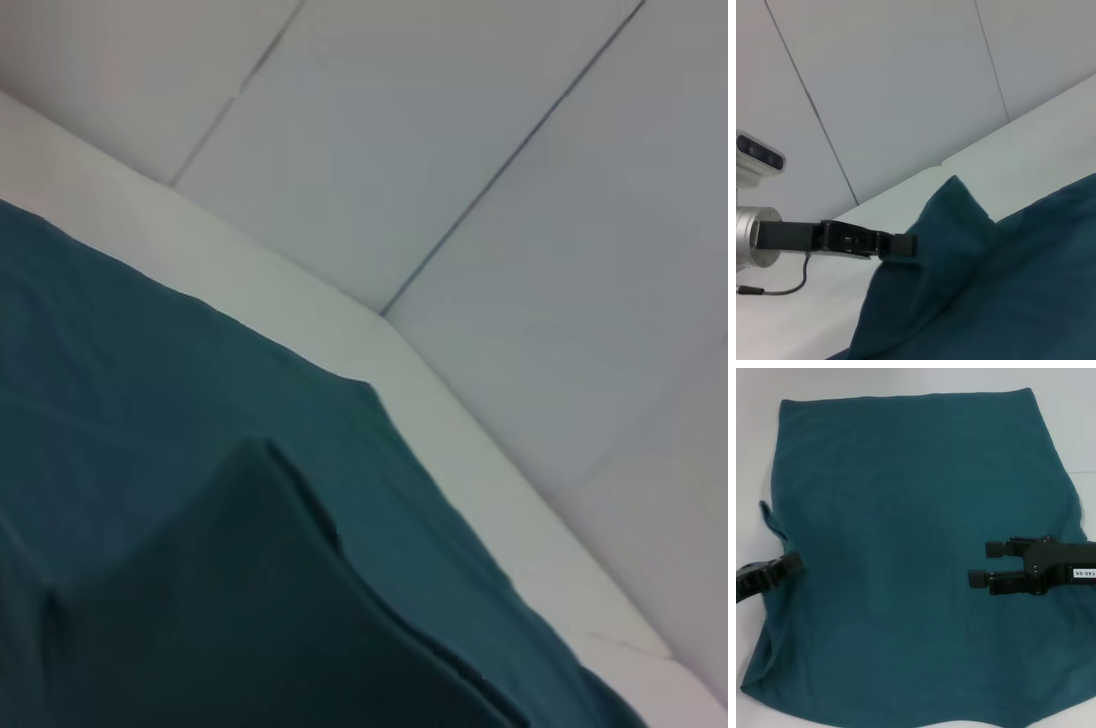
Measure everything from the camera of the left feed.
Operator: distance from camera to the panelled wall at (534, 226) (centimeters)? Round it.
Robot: The depth of the panelled wall at (534, 226) is 116cm.
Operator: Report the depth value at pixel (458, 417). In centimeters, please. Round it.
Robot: Looking through the camera, pixel (458, 417) is about 106cm away.
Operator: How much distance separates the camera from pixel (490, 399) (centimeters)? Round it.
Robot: The camera is separated from pixel (490, 399) by 112cm.
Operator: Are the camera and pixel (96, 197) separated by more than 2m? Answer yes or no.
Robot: No
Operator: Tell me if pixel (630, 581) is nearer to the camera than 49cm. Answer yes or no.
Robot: No
